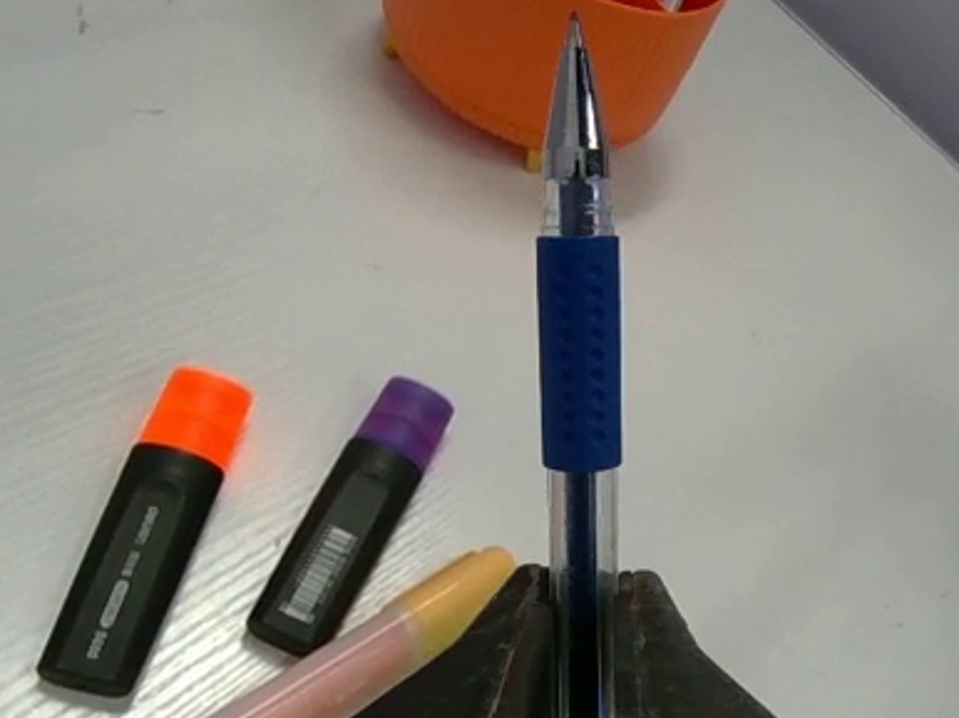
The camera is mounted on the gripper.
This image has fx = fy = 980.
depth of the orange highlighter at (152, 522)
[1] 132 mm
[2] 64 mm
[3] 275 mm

3

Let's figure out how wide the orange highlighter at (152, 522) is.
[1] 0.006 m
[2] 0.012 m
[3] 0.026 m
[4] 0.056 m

3

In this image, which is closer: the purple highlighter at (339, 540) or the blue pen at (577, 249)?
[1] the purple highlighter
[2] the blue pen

2

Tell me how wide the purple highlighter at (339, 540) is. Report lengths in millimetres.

26 mm.

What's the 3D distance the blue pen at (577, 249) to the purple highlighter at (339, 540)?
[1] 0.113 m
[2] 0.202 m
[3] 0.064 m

2

